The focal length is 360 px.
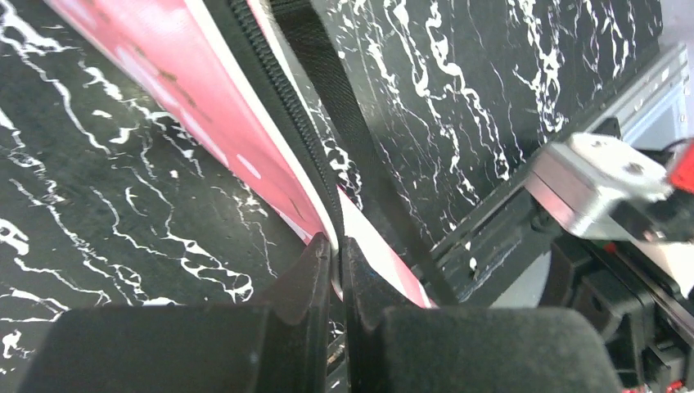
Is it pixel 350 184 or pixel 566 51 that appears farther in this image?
pixel 566 51

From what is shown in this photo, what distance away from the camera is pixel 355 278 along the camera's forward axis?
9.6 centimetres

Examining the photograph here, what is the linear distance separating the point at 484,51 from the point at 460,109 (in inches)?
2.85

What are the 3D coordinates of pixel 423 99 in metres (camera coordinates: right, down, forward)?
(0.092, -0.111, 0.392)

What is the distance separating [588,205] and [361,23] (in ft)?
0.91

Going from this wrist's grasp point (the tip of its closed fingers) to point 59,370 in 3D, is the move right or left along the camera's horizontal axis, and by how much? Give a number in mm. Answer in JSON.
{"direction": "left", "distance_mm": 22}

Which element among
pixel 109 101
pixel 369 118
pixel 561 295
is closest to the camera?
pixel 561 295

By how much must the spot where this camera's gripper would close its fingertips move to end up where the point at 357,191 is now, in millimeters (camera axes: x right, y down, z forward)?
(20, -27, 233)

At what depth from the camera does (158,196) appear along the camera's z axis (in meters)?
0.30

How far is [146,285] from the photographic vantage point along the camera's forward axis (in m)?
0.31

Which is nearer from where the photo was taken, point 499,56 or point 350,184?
point 350,184

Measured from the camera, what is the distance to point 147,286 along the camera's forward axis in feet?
1.03

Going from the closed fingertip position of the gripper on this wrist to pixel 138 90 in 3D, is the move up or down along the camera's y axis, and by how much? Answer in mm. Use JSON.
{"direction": "up", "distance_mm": 104}

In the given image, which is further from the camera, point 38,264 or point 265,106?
point 38,264

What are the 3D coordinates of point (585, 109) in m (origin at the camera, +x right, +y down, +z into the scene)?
(0.360, -0.134, 0.515)

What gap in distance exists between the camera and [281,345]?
0.147ft

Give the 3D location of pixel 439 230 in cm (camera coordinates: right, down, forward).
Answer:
(12.5, 3.8, 44.7)

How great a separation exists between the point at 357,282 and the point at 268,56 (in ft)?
0.23

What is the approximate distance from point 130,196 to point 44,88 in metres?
0.10

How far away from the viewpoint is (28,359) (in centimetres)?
28.6

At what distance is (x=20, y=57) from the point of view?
244 millimetres

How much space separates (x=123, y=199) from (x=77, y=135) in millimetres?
58

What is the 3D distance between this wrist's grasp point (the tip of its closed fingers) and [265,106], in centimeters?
6.5

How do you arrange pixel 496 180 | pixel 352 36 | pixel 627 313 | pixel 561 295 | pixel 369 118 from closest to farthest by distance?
1. pixel 627 313
2. pixel 561 295
3. pixel 352 36
4. pixel 369 118
5. pixel 496 180

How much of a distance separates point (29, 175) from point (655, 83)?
32.38 inches

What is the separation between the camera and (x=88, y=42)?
0.26 m

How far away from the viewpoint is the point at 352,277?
9.7cm
